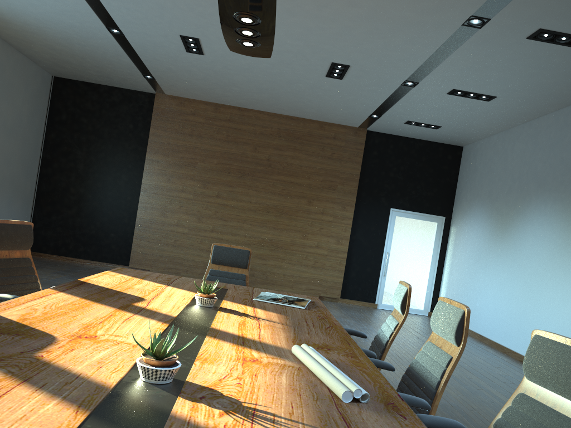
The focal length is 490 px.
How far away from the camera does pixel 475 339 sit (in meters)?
8.55

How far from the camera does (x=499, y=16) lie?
188 inches

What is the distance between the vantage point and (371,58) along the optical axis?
639cm

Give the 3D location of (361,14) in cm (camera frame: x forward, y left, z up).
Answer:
(520, -79, 234)

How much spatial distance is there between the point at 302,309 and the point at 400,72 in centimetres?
441

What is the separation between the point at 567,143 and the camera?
6.88m

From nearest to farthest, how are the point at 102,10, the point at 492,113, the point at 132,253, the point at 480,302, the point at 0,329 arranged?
1. the point at 0,329
2. the point at 102,10
3. the point at 492,113
4. the point at 480,302
5. the point at 132,253

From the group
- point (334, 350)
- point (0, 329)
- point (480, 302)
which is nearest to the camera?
point (0, 329)

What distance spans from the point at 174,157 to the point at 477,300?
647cm

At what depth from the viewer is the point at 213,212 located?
1021cm

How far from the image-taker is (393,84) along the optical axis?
23.8ft

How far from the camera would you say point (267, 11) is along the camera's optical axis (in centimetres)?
278

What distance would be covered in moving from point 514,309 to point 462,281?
2.02m

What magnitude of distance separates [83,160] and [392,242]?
6.67 m

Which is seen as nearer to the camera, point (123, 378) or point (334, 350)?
point (123, 378)

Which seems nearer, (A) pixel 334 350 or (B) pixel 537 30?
(A) pixel 334 350

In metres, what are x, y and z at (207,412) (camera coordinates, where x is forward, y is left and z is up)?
(1.42, 0.22, -0.51)

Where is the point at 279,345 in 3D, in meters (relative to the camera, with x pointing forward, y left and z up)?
(2.38, 0.03, -0.52)

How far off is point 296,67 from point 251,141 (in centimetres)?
318

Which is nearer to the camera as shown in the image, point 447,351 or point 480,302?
point 447,351

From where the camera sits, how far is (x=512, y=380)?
231 inches

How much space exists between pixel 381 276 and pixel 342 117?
11.2 ft

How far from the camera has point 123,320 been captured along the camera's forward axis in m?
2.39
